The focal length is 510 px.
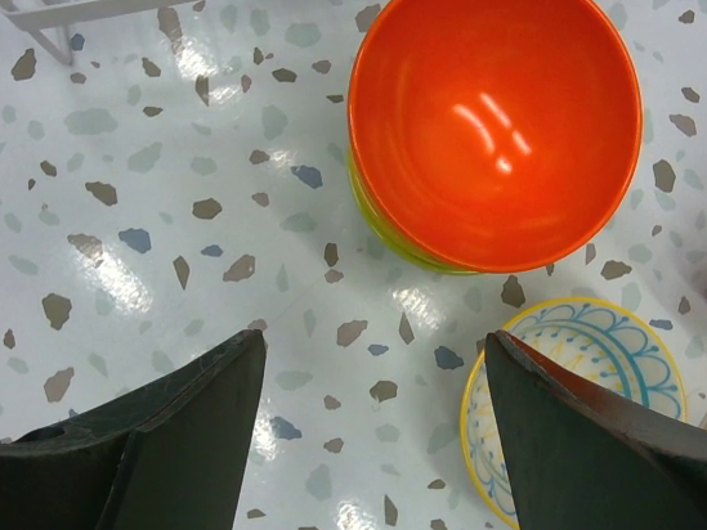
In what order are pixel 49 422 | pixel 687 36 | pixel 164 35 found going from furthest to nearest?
pixel 687 36 → pixel 164 35 → pixel 49 422

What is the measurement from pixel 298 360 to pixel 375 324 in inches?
1.92

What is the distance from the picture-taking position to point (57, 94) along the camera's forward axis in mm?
292

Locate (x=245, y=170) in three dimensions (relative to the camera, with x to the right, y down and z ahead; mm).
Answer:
(-62, -54, 296)

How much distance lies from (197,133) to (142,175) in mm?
39

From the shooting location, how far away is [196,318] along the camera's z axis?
0.288 metres

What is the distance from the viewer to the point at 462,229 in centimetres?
19.5

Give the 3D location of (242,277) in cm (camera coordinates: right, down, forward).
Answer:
(-6.3, 0.7, 29.1)

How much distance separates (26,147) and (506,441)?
0.295 m

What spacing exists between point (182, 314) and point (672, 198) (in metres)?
0.311

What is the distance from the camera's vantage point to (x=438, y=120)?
208 mm

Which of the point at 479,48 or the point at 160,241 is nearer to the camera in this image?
the point at 479,48

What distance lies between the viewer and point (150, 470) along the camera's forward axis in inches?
3.00

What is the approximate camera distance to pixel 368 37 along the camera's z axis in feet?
0.578

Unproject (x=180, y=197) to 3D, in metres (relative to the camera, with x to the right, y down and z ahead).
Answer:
(-0.097, -0.038, 0.292)

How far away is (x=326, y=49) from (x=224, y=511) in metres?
0.267

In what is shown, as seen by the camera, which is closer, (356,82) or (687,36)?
(356,82)

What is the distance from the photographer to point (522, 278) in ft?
0.998

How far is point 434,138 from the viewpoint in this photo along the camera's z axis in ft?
0.682

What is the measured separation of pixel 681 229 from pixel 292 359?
259mm

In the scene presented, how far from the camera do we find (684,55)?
0.324 metres

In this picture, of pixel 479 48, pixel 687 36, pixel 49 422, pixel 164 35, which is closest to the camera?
pixel 479 48
